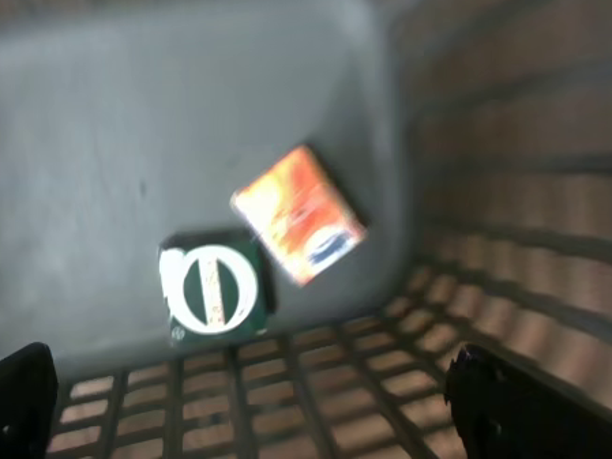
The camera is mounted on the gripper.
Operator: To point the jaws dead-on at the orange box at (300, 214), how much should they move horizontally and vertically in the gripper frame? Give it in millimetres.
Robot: The alignment correction needed for the orange box at (300, 214) in the gripper frame is 32 millimetres to the right and 58 millimetres down.
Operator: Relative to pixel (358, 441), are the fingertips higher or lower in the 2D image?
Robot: In the 2D image, the fingertips appear higher than pixel (358, 441).
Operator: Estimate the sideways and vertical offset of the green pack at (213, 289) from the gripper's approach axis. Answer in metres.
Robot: It's 0.025 metres to the left and 0.099 metres down in the gripper's frame.
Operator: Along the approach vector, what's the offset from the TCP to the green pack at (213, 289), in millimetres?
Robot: Close to 167 millimetres.
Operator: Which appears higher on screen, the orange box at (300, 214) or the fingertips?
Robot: In the image, the orange box at (300, 214) appears higher than the fingertips.
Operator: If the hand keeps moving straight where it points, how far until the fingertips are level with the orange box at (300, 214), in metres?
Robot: 0.195 metres from the fingertips.
